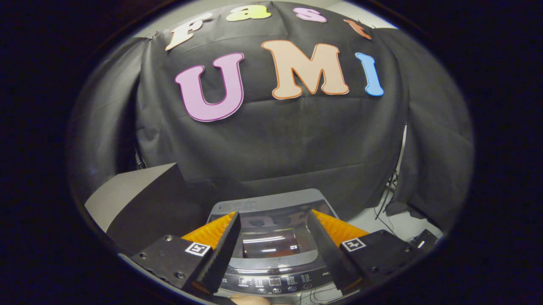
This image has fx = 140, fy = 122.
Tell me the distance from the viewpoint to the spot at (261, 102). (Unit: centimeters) 30.6 centimeters.
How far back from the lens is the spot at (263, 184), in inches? 16.1 inches.
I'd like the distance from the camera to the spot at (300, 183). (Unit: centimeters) 41.4 centimeters.
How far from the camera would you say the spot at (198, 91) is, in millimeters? 287 millimeters.
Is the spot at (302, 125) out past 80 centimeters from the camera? No.
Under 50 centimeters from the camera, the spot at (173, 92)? Yes.
